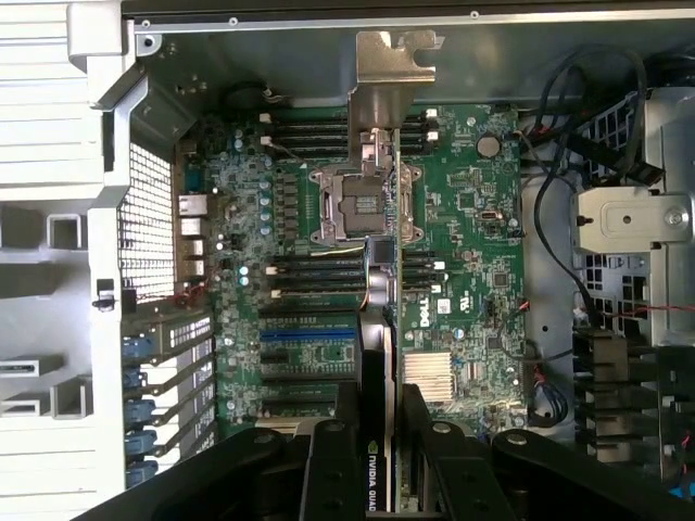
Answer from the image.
### How much further away from here is the point at (x=282, y=445) than the point at (x=651, y=496)?
0.9 inches

### depth of the point at (x=614, y=111)
13.8 inches

### The point at (x=651, y=496) from the point at (x=614, y=111), distance?
14.1 inches

### The point at (x=353, y=223) is how far from the camera?
15.3 inches

